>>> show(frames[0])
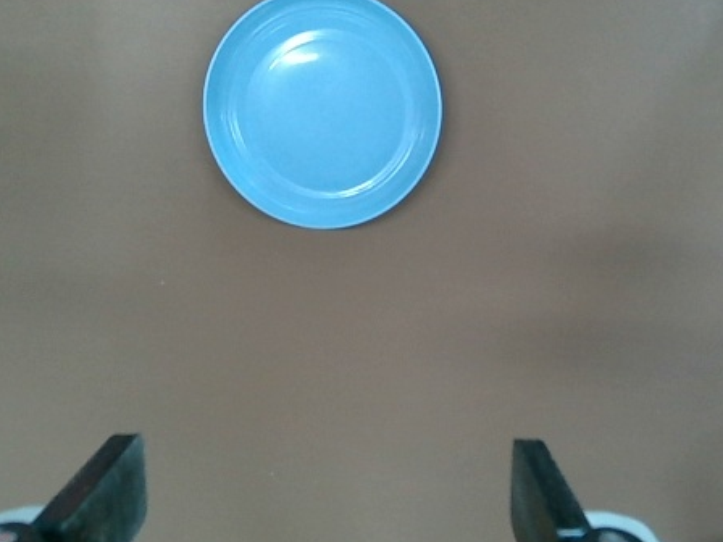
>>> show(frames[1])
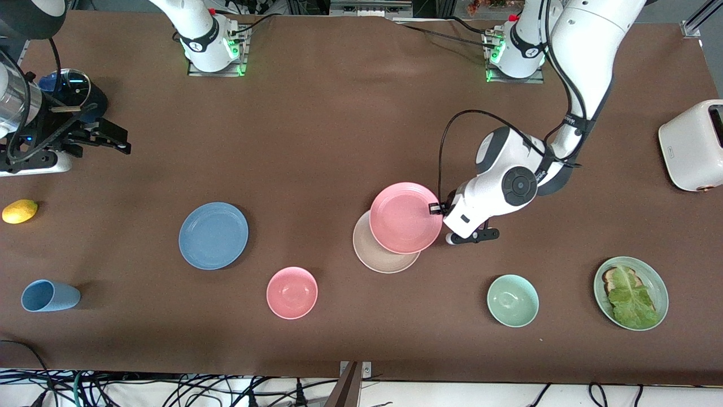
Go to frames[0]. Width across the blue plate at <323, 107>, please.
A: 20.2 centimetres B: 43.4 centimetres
A: 20.2 centimetres

